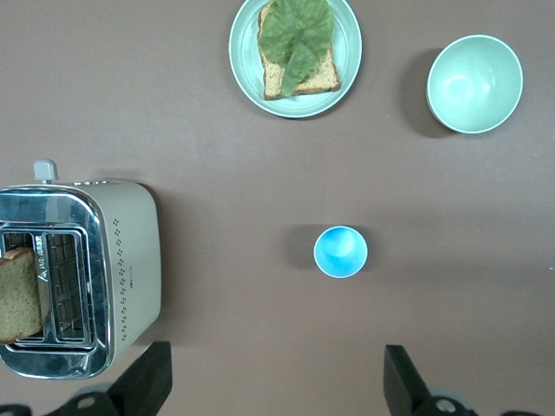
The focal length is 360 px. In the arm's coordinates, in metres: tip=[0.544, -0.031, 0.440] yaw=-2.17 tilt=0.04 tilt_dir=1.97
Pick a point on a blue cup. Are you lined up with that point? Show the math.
Blue cup: pixel (340, 247)
Going straight down, the gripper lands at: (301, 232)
Gap right in the image ≈ 0.065 m
Gap up in the image ≈ -0.025 m
Image right, in the arm's axes = (cos(yaw), sin(yaw)) = (cos(-2.17), sin(-2.17)) = (-0.564, -0.826)
Image up, in the arm's axes = (-sin(yaw), cos(yaw)) = (0.826, -0.564)
Move = gap right · image right + gap up · image up = 0.065 · (-0.564, -0.826) + (-0.025) · (0.826, -0.564) = (-0.057, -0.040) m
New position = tip + move = (0.544, -0.031) + (-0.057, -0.040) = (0.487, -0.071) m
Distance to move = √((-0.057)² + (-0.040)²) = 0.070 m
Lined up (within 0.02 m)? 0.070 ≥ 0.02, so no
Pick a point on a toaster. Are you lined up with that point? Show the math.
Toaster: pixel (91, 235)
Going straight down, the gripper lands at: (301, 232)
Gap right in the image ≈ -0.248 m
Gap up in the image ≈ 0.026 m
Image right, in the arm's axes = (cos(yaw), sin(yaw)) = (cos(-2.17), sin(-2.17)) = (-0.564, -0.826)
Image up, in the arm's axes = (-sin(yaw), cos(yaw)) = (0.826, -0.564)
Move = gap right · image right + gap up · image up = -0.248 · (-0.564, -0.826) + 0.026 · (0.826, -0.564) = (0.161, 0.190) m
New position = tip + move = (0.544, -0.031) + (0.161, 0.190) = (0.705, 0.159) m
Distance to move = √(0.161² + 0.190²) = 0.249 m
Lined up (within 0.02 m)? 0.249 ≥ 0.02, so no
